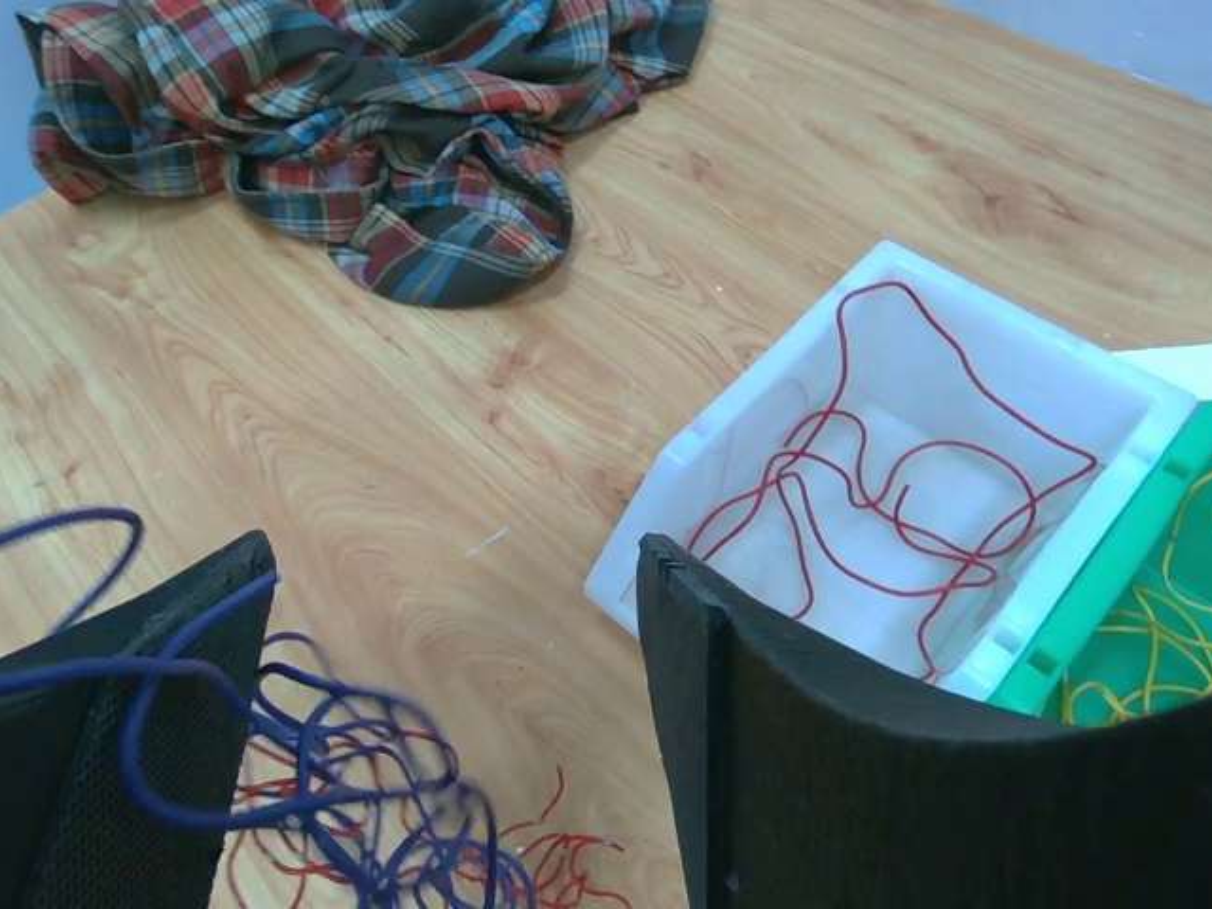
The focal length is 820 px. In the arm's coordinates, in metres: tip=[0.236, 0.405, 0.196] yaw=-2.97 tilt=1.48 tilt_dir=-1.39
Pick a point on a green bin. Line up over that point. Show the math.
Green bin: pixel (1114, 550)
Where the gripper would land: (511, 791)
Gap right in the image ~ 0.190 m
Gap up in the image ~ 0.048 m
Image right, in the arm's axes = (cos(yaw), sin(yaw)) = (cos(-2.97), sin(-2.97)) = (-0.985, -0.171)
Image up, in the arm's axes = (-sin(yaw), cos(yaw)) = (0.171, -0.985)
Move = gap right * image right + gap up * image up = 0.190 * (-0.985, -0.171) + 0.048 * (0.171, -0.985) = (-0.179, -0.080) m
Target = tip + move = (0.236, 0.405) + (-0.179, -0.080) = (0.057, 0.325) m
Distance to move = sqrt((-0.179)**2 + (-0.080)**2) = 0.196 m
Already lined up (within 0.02 m)? 0.196 >= 0.02, so no
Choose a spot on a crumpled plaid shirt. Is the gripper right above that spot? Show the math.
Crumpled plaid shirt: pixel (358, 114)
Where the gripper would land: (511, 791)
Gap right in the image ~ -0.072 m
Gap up in the image ~ 0.321 m
Image right, in the arm's axes = (cos(yaw), sin(yaw)) = (cos(-2.97), sin(-2.97)) = (-0.985, -0.171)
Image up, in the arm's axes = (-sin(yaw), cos(yaw)) = (0.171, -0.985)
Move = gap right * image right + gap up * image up = -0.072 * (-0.985, -0.171) + 0.321 * (0.171, -0.985) = (0.126, -0.304) m
Target = tip + move = (0.236, 0.405) + (0.126, -0.304) = (0.362, 0.101) m
Distance to move = sqrt(0.126**2 + (-0.304)**2) = 0.329 m
Lined up (within 0.02 m)? 0.329 >= 0.02, so no
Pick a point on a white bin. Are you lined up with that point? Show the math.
White bin: pixel (718, 445)
Where the gripper would land: (511, 791)
Gap right in the image ~ 0.079 m
Gap up in the image ~ 0.099 m
Image right, in the arm's axes = (cos(yaw), sin(yaw)) = (cos(-2.97), sin(-2.97)) = (-0.985, -0.171)
Image up, in the arm's axes = (-sin(yaw), cos(yaw)) = (0.171, -0.985)
Move = gap right * image right + gap up * image up = 0.079 * (-0.985, -0.171) + 0.099 * (0.171, -0.985) = (-0.061, -0.111) m
Target = tip + move = (0.236, 0.405) + (-0.061, -0.111) = (0.175, 0.294) m
Distance to move = sqrt((-0.061)**2 + (-0.111)**2) = 0.127 m
Lined up (within 0.02 m)? 0.127 >= 0.02, so no
